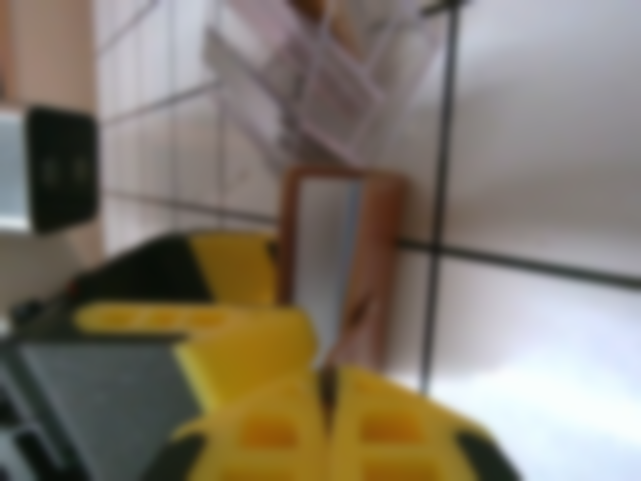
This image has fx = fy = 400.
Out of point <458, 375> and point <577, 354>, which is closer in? point <577, 354>
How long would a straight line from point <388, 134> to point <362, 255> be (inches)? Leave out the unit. 2.8
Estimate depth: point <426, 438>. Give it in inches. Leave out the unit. 2.4
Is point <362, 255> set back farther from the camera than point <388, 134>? No
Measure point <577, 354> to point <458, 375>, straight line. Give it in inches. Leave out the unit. 1.9
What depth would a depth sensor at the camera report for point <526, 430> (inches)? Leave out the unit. 5.8
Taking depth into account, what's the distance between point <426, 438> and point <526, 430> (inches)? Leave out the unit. 4.4
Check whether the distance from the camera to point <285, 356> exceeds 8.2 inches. No
